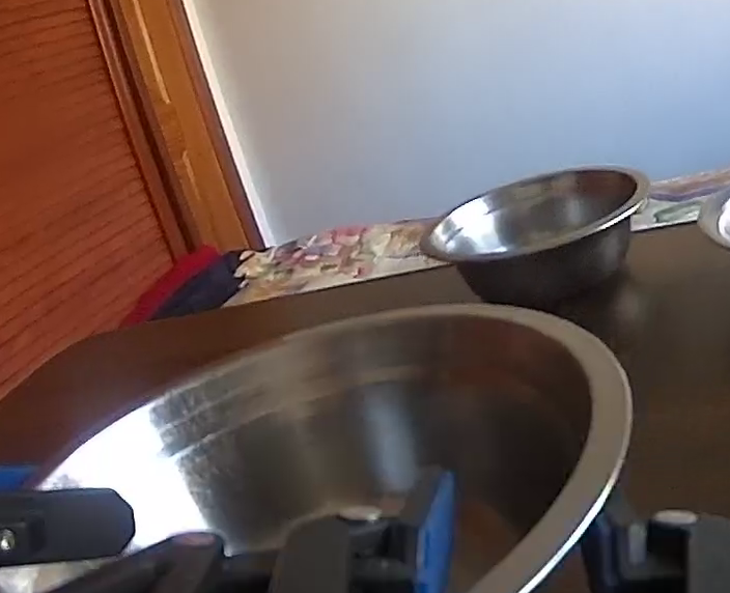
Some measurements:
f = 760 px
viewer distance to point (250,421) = 20.2cm
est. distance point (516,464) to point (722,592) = 9.9cm
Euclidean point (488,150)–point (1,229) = 140.9cm
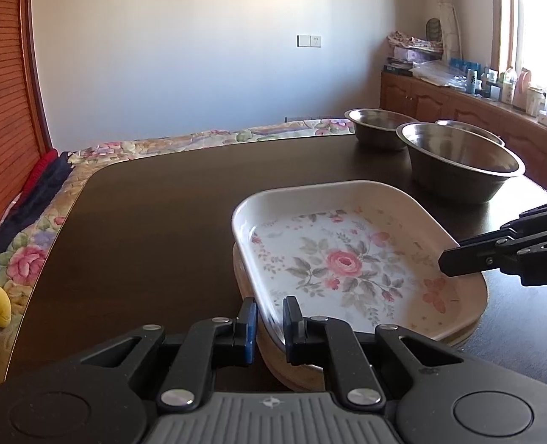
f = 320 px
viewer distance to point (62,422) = 4.2cm
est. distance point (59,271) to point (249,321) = 22.2cm
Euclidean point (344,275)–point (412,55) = 211.6cm
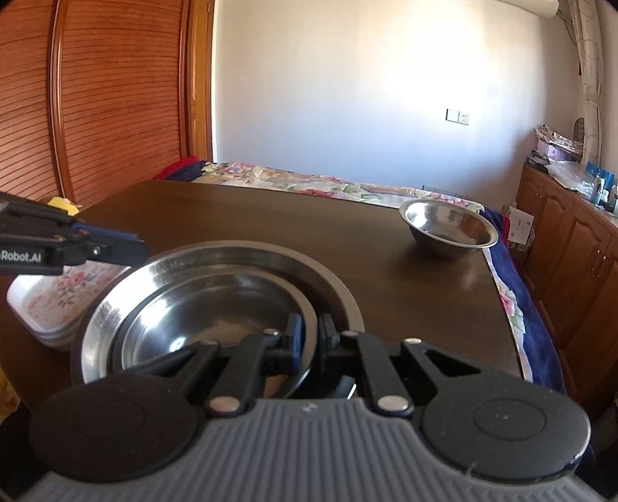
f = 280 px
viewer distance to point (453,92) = 150.9cm
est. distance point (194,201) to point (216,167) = 109.5cm
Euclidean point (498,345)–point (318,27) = 214.4cm
